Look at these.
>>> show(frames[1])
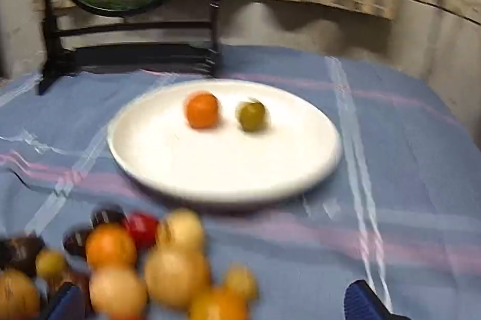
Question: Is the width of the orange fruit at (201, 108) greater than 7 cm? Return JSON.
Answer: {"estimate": false}

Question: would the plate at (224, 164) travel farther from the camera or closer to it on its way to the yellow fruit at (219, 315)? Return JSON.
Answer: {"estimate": "closer"}

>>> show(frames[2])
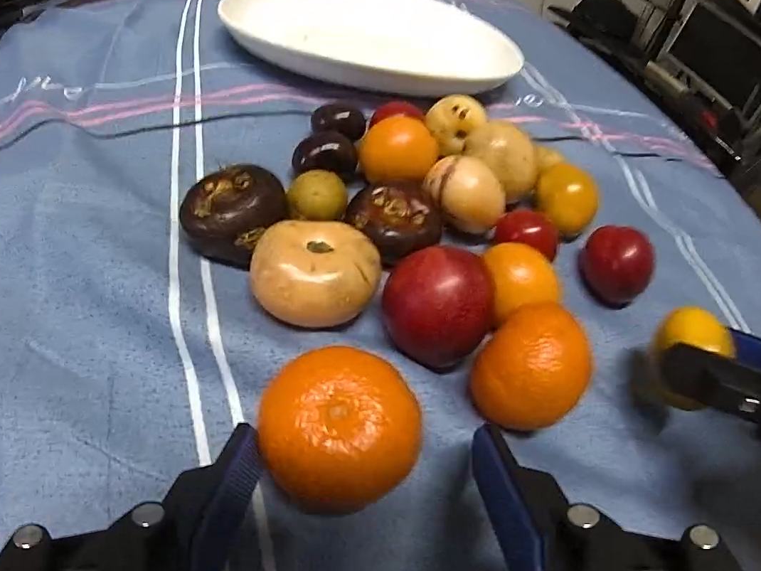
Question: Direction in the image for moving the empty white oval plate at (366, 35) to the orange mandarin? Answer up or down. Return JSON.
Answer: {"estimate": "down"}

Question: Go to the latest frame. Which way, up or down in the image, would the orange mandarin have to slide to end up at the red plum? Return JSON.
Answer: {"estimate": "up"}

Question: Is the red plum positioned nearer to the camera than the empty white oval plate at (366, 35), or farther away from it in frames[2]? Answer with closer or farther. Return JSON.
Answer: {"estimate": "closer"}

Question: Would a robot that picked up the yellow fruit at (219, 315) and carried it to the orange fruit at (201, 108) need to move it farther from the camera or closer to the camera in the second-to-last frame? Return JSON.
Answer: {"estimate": "farther"}

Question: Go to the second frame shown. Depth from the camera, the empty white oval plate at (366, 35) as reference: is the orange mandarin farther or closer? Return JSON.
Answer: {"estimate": "closer"}

